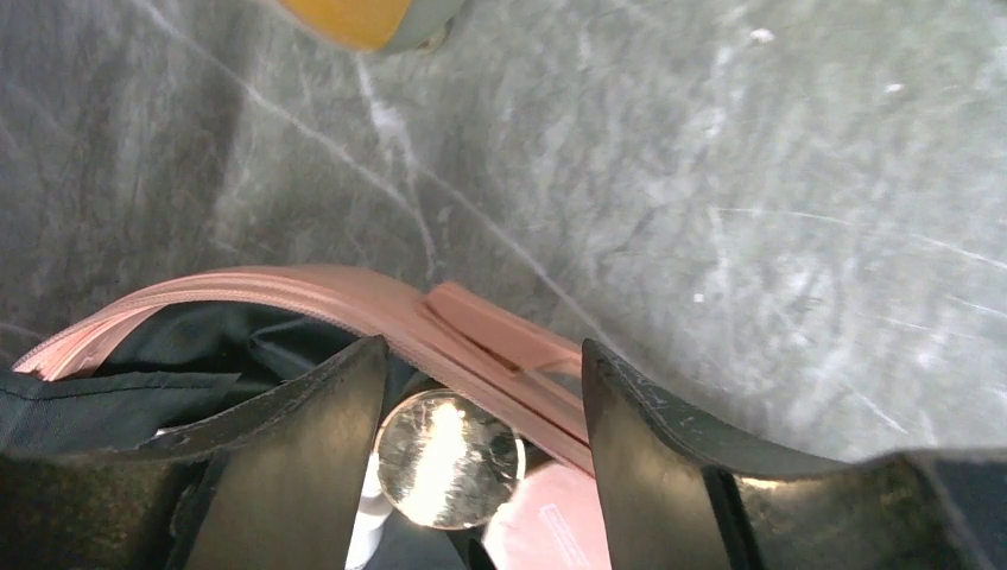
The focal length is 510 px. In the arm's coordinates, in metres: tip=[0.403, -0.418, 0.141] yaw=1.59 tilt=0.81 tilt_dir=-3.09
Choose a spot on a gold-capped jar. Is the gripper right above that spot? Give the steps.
Gold-capped jar: pixel (449, 461)
Where the gripper would land: (490, 326)
Error right in the image ≈ -0.015 m
Error up in the image ≈ -0.050 m
Image right, in the arm's axes = (cos(yaw), sin(yaw)) = (cos(1.59), sin(1.59)) = (-0.019, 1.000)
Image up, in the arm's axes = (-sin(yaw), cos(yaw)) = (-1.000, -0.019)
Move = error right * image right + error up * image up = -0.015 * (-0.019, 1.000) + (-0.050) * (-1.000, -0.019) = (0.050, -0.014) m
New position = tip + move = (0.403, -0.418) + (0.050, -0.014) = (0.453, -0.432) m
Distance to move = sqrt(0.050^2 + (-0.014)^2) = 0.052 m
Lined up (within 0.02 m)? 0.052 >= 0.02, so no
